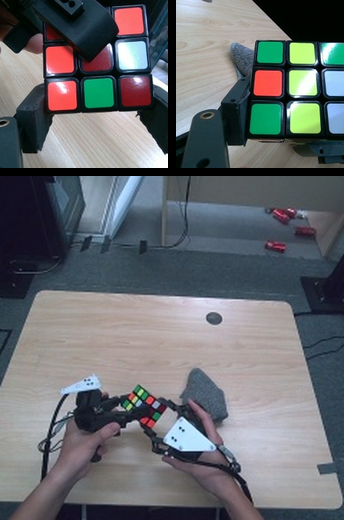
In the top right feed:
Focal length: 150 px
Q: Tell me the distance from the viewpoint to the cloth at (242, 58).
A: Roughly 26.5cm from the viewpoint.
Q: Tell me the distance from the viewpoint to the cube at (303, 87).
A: Roughly 8.6cm from the viewpoint.
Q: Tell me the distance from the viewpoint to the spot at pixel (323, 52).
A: Roughly 9.2cm from the viewpoint.
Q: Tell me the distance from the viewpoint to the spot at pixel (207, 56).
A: Roughly 26.1cm from the viewpoint.
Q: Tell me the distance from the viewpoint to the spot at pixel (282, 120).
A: Roughly 8.2cm from the viewpoint.
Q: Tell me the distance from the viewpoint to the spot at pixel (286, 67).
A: Roughly 9.4cm from the viewpoint.
